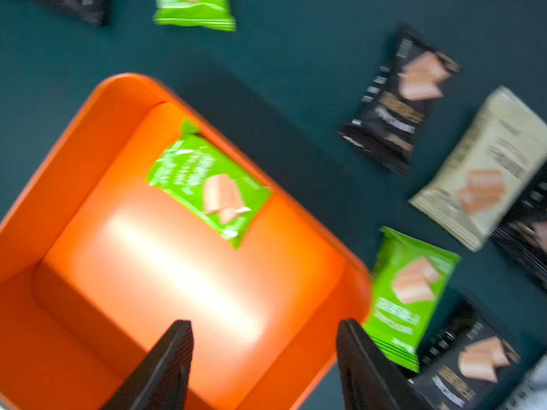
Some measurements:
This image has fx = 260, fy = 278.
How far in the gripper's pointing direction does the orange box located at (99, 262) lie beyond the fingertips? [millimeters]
96 mm
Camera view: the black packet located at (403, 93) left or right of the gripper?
right
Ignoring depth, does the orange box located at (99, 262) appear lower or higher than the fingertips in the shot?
higher
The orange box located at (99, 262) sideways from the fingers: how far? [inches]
4.8 in to the left
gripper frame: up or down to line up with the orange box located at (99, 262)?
down
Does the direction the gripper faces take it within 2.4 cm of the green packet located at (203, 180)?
no
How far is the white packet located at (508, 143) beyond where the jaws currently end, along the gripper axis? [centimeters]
11.5 cm
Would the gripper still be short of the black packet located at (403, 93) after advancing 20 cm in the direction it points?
no
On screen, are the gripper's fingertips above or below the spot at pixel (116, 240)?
below
